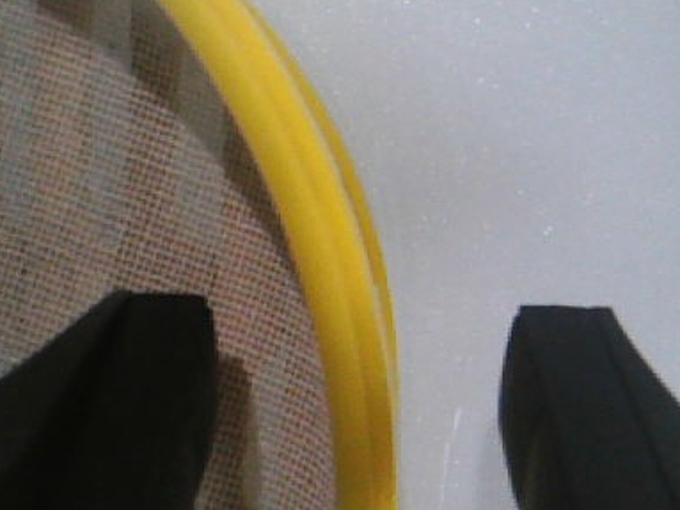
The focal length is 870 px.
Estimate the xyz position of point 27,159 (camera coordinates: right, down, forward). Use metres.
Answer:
(-0.053, -0.016, 0.149)

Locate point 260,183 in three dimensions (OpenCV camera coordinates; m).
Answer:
(-0.013, -0.012, 0.143)

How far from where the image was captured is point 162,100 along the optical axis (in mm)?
144

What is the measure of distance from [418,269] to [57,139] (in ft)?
0.235

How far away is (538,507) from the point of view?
0.313 ft

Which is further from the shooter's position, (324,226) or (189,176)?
(189,176)

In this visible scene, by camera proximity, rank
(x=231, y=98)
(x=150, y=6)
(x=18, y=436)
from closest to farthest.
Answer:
(x=18, y=436), (x=231, y=98), (x=150, y=6)

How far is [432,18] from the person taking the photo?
167 mm

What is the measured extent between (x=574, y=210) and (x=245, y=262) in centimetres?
6.6

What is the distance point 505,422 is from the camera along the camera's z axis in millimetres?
117

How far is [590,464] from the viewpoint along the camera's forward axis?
8.5 centimetres

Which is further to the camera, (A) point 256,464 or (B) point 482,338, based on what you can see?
(B) point 482,338

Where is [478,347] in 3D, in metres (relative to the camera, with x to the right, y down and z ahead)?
(0.027, 0.018, 0.173)

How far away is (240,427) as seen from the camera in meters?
0.149

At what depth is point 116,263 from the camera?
15.0 cm

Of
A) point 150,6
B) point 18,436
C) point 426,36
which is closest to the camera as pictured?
point 18,436

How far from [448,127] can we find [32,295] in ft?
0.269

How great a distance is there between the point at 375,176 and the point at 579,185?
0.131 feet

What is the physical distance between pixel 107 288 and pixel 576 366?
3.28 inches

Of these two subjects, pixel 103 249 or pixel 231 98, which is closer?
pixel 231 98

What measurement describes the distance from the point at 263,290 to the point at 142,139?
33 mm

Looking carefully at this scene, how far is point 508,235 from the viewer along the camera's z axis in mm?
171

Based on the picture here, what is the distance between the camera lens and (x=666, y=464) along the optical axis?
0.278ft
